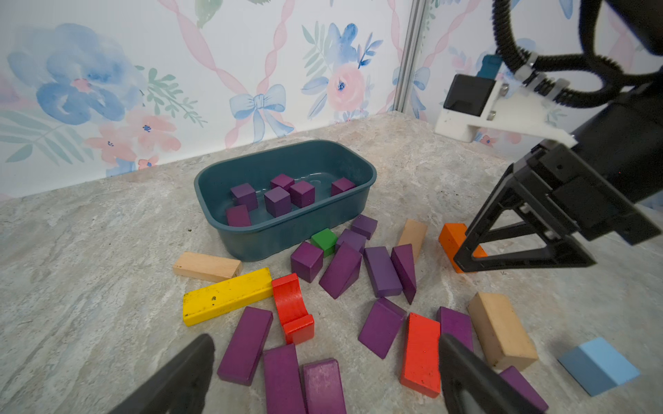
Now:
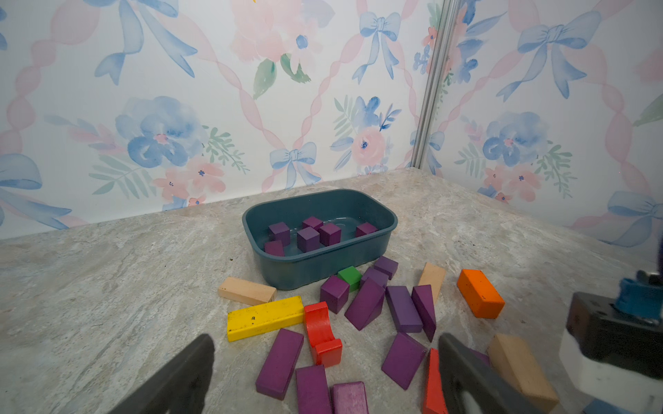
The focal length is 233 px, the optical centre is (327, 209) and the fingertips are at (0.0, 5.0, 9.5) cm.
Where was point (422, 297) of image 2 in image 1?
[401, 259]
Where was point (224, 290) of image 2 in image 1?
[180, 268]
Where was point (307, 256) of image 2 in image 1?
[272, 224]
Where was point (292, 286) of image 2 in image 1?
[260, 256]
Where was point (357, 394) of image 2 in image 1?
[330, 374]
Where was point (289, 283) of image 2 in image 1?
[255, 254]
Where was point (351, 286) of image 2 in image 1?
[326, 252]
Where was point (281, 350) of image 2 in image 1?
[247, 331]
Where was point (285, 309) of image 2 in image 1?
[251, 284]
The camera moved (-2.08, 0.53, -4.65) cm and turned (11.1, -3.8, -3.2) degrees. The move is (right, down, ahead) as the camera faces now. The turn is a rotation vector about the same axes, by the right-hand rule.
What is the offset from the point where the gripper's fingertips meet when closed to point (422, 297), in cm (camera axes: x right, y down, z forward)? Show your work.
Same point in image 1: (401, 259)
Lens distortion: small, but non-square pixels can throw off triangulation
Depth ≈ 29.5 cm
Right of the camera ≈ 12.1 cm
Down from the camera ≈ 10.5 cm
From the fingertips = (right, down, depth) − fingertips = (12.1, 10.5, 29.5) − (0.0, 5.0, 9.5) = (12.1, 5.5, 20.0) cm
Is that point where the fingertips would close? no
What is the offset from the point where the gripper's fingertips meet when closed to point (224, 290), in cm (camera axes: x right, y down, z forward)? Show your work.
Same point in image 1: (180, 268)
Lens distortion: small
Corrected for the turn = (180, 268) rotated by (-11.1, 3.8, 3.2) degrees = (188, 307)
Disparity in x = 188 − 224 = -36 px
Pixels from centre = 188 − 327 = -139 px
Depth = (focal length × move right − pixels from centre × move ahead) / disparity = (233 × (-2.08) − (-139) × (-4.65)) / (-36) = (-484.64 − 646.35) / (-36) = -1130.99 / (-36) = 31.4 cm
Right of the camera ≈ -13.8 cm
Down from the camera ≈ 10.2 cm
From the fingertips = (right, down, depth) − fingertips = (-13.8, 10.2, 31.4) − (0.0, 5.0, 9.5) = (-13.8, 5.2, 21.9) cm
Is that point where the fingertips would close? no
